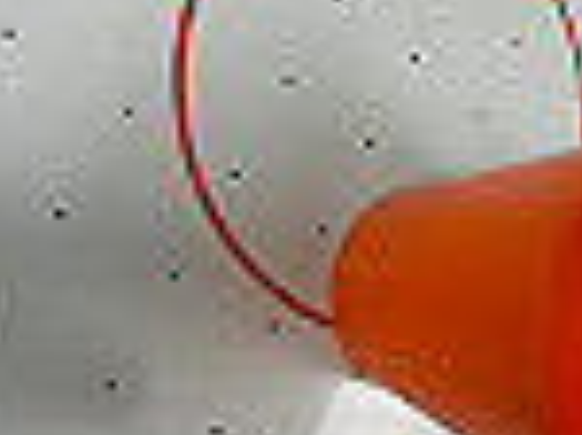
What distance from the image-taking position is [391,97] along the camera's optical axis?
181mm

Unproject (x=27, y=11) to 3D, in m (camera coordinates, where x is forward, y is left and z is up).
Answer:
(0.152, 0.051, 0.041)

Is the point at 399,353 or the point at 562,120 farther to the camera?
the point at 562,120

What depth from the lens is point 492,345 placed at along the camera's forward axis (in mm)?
105

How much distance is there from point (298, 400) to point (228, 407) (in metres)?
0.017

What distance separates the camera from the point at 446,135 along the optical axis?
187 mm

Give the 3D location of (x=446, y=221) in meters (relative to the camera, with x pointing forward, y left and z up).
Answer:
(0.132, -0.030, -0.001)

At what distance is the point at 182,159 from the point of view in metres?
0.163

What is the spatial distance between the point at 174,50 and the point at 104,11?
15mm

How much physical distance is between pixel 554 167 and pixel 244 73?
81mm

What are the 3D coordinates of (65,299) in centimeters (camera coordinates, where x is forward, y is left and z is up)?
(15.5, 4.5, -1.7)

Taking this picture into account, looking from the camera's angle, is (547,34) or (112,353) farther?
(547,34)

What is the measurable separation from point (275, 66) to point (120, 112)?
0.120 feet

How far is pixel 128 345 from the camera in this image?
16.0 centimetres

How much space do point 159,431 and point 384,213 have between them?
0.068m

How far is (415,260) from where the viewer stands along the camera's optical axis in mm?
135

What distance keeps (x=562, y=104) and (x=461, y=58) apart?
39 mm

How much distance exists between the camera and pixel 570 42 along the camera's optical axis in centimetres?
20.3

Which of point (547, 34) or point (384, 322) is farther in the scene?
point (547, 34)

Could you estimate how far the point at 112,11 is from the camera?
15.7 cm

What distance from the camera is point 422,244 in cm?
13.6
